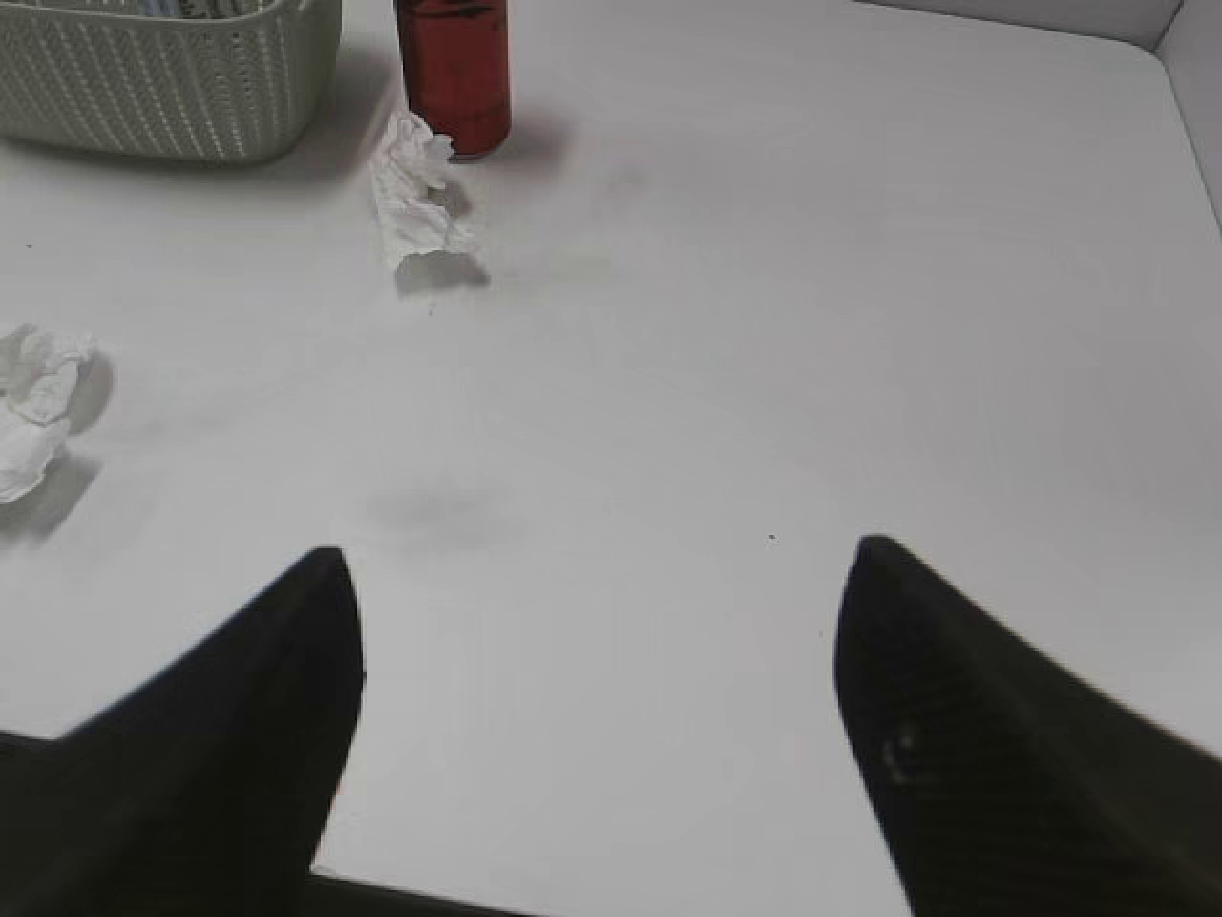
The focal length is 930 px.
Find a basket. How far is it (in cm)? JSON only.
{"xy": [107, 77], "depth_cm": 42.8}
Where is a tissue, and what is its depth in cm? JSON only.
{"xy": [413, 153], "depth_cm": 46.3}
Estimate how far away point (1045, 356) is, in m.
0.454
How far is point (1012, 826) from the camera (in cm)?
7.7
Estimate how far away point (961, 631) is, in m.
0.094
